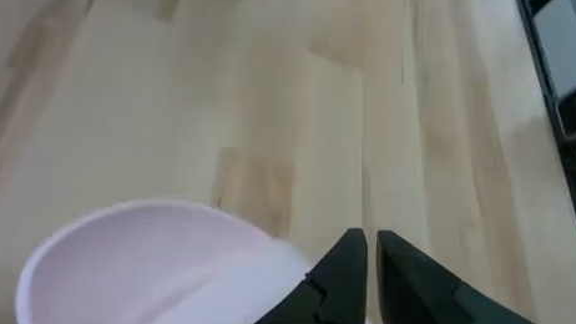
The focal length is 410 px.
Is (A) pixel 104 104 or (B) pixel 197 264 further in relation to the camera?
(A) pixel 104 104

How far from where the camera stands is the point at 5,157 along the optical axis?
0.199 m

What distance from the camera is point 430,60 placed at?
1.075ft

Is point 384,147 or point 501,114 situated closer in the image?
point 384,147

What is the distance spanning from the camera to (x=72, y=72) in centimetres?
22.9

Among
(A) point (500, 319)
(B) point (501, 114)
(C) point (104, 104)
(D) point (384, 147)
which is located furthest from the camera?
(B) point (501, 114)

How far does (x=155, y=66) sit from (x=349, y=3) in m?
0.169

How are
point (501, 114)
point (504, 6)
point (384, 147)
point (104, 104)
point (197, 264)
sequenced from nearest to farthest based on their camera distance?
point (197, 264) → point (104, 104) → point (384, 147) → point (501, 114) → point (504, 6)

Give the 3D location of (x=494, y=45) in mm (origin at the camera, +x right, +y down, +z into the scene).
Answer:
(197, -112, 368)

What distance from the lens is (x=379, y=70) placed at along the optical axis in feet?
0.992

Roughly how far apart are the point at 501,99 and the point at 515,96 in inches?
0.80

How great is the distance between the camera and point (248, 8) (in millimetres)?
291

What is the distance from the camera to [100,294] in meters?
0.165

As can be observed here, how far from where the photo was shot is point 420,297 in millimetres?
66

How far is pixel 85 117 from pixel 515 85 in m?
0.341

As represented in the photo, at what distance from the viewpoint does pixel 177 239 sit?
18.0cm

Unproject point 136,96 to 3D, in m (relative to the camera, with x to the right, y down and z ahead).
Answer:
(-0.082, -0.036, 0.233)

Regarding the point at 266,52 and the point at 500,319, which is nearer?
the point at 500,319

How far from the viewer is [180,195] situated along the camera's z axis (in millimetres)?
213

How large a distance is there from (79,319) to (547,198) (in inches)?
12.40

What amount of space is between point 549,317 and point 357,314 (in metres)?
0.257

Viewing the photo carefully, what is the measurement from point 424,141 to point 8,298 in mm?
247

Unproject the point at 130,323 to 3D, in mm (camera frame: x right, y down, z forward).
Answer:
(-62, 64, 166)
